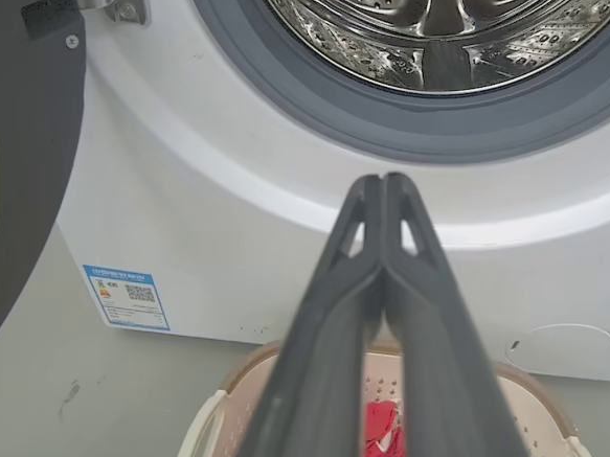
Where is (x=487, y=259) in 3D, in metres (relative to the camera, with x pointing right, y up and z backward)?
(0.156, -0.028, -0.433)

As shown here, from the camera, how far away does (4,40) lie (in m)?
0.269

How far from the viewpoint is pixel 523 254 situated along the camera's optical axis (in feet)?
1.382

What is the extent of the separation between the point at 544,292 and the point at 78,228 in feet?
1.382

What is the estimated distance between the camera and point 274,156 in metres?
0.416

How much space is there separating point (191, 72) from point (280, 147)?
85 millimetres

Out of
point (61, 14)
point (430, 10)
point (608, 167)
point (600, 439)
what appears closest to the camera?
point (61, 14)

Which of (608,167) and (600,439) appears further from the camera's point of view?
(600,439)

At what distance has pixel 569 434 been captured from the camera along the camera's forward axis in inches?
16.20

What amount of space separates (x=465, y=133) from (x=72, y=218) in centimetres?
34.3

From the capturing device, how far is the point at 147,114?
39.2 cm

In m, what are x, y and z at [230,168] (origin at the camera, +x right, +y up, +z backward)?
(-0.058, 0.048, -0.426)

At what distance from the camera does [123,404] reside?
1.918ft

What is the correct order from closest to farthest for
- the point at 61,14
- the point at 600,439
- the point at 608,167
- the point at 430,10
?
the point at 61,14 < the point at 608,167 < the point at 600,439 < the point at 430,10

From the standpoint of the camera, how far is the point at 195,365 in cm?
61.0

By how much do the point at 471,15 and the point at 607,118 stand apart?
0.403m

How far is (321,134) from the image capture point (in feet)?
1.288

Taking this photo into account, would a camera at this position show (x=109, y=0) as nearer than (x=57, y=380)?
Yes

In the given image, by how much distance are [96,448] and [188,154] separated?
0.324m

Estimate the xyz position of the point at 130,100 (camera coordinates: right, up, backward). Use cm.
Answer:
(-12.3, 9.2, -38.3)

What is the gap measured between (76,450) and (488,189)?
0.460 m

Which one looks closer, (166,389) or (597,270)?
(597,270)

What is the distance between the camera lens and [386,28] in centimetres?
70.3
